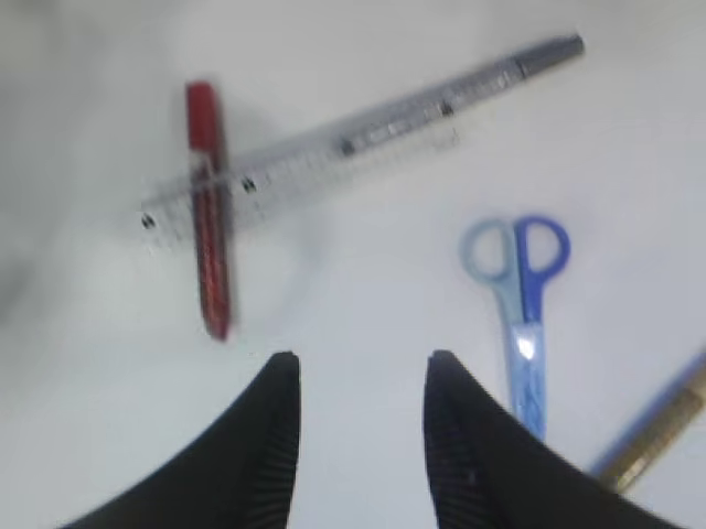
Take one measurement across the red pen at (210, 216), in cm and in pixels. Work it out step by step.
True size ~ 12.5 cm
Endpoints: (203, 81), (217, 339)
Size in pixels = sqrt((217 - 203)**2 + (339 - 81)**2) = 258 px
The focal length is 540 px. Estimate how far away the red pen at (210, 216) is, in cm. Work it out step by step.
Distance from the camera = focal length * true size / size in pixels = 540 * 12.5 / 258 = 26.2 cm
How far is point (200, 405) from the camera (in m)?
0.28
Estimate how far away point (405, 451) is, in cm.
28.1
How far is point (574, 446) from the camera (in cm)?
28.3
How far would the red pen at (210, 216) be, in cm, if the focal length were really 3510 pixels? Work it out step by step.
Distance from the camera = focal length * true size / size in pixels = 3510 * 12.5 / 258 = 170.1 cm
